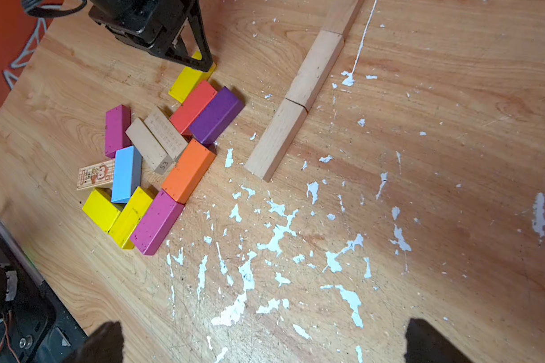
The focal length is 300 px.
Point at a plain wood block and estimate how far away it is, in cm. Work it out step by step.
Location: (266, 156)
Edges: (255, 175), (296, 104)
Size in the image = √((296 − 255)² + (175 − 104)²) = 82 px
Real size ≈ 7.5 cm
Depth = focal length × real size ÷ size in the image = 300 × 7.5 ÷ 82 = 27.4 cm
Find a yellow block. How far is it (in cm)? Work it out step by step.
Location: (138, 205)
Edges: (118, 244), (149, 195)
Size in the image = √((149 − 118)² + (244 − 195)²) = 58 px
Real size ≈ 6.0 cm
Depth = focal length × real size ÷ size in the image = 300 × 6.0 ÷ 58 = 31.0 cm
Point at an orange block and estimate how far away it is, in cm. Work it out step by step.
Location: (186, 175)
Edges: (171, 197), (205, 147)
Size in the image = √((205 − 171)² + (197 − 147)²) = 60 px
Real size ≈ 6.0 cm
Depth = focal length × real size ÷ size in the image = 300 × 6.0 ÷ 60 = 30.0 cm
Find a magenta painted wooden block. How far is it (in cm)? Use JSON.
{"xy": [162, 214], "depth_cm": 31.3}
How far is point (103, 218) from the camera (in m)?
0.345
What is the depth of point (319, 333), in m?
0.239
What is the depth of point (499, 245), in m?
0.211
